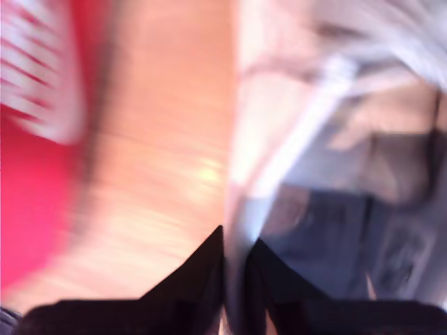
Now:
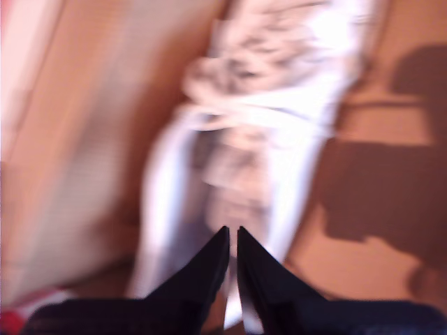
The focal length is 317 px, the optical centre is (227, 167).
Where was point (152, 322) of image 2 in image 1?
on the gripper
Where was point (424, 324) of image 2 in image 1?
on the gripper
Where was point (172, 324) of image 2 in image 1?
on the gripper
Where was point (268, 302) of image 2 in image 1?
on the gripper
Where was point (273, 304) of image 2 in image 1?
on the gripper
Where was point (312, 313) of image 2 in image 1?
on the gripper
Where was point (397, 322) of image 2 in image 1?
on the gripper
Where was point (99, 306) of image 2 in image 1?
on the gripper
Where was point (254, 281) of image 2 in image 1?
on the gripper
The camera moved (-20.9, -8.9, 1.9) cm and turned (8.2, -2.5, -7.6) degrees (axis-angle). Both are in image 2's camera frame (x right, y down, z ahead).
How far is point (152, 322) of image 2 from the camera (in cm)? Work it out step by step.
Same point in image 1: it moves with the camera, so can't triangulate
Depth by eye ≈ 5.3 cm
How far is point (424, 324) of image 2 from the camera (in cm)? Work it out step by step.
Same point in image 1: it moves with the camera, so can't triangulate
Depth by eye ≈ 5.2 cm
